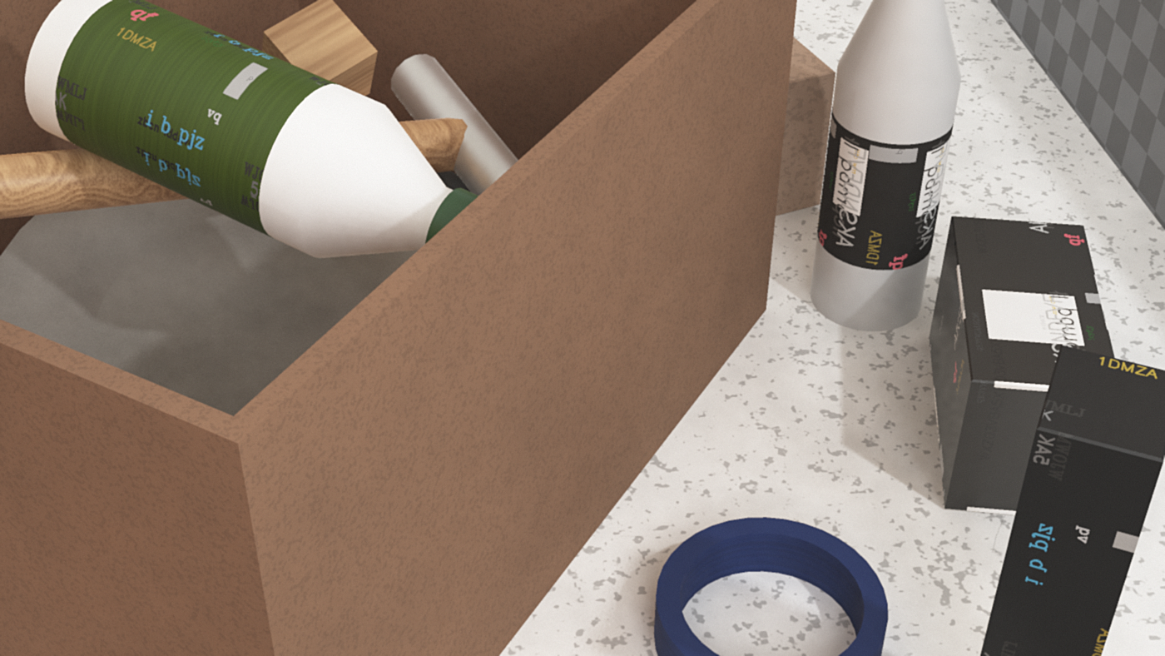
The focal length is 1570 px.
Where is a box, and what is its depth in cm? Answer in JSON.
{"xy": [1004, 347], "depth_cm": 69.6}
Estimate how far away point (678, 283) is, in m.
0.709
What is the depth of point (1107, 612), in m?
0.516
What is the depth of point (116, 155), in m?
0.613
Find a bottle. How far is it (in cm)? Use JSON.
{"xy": [235, 130], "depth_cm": 58.2}
